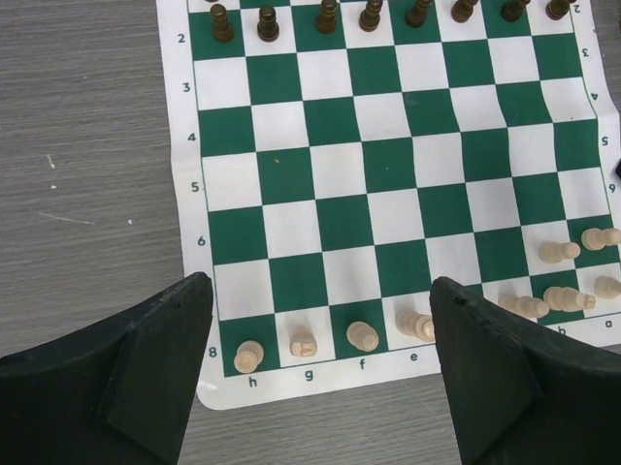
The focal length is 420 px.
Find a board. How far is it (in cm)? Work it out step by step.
Pixel: (400, 150)
Edge pixels: (177, 206), (620, 156)
Span in pixels = √((620 - 177)² + (206 - 156)²) = 446 px
True span ≈ 33.2 cm
Depth = focal length · true span / span in pixels = 420 · 33.2 / 446 = 31.3 cm
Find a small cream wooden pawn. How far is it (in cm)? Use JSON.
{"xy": [610, 288], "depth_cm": 29.9}
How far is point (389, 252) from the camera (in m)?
0.294
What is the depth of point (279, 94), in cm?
29.8
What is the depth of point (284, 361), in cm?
27.9
